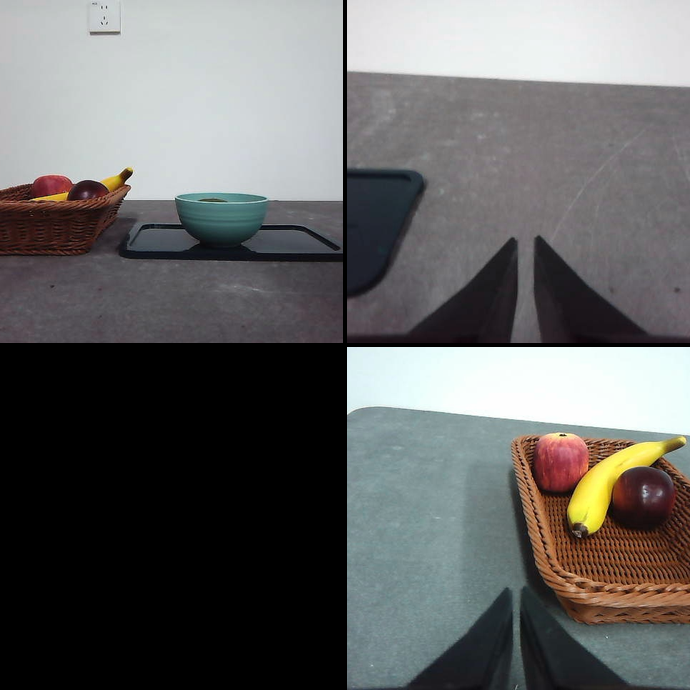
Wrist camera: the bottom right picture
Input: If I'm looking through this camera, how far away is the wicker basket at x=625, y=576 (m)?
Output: 0.301
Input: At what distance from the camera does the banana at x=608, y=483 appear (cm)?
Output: 36.4
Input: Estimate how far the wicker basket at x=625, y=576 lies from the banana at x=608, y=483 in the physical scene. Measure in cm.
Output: 11.2
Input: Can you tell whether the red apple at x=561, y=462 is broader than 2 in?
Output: Yes
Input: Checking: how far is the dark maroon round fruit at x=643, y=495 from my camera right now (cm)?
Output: 33.2
